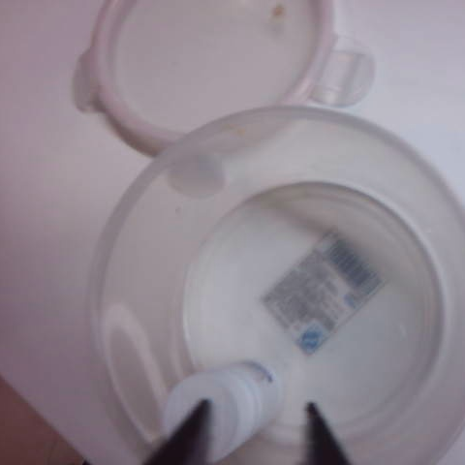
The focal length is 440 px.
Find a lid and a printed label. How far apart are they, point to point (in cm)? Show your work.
Lid: at (168, 67), depth ≈ 29.1 cm
Printed label: at (328, 286), depth ≈ 23.9 cm
Offset in the image plane ≈ 17.1 cm
Depth offset = 29.1 − 23.9 = 5.2 cm
Straight-line distance = √(offset in the image plane² + depth offset²) = √(17.1² + 5.2²) = 17.9 cm
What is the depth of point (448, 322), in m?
0.225
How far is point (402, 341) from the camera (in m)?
0.227
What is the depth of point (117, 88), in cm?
29.5
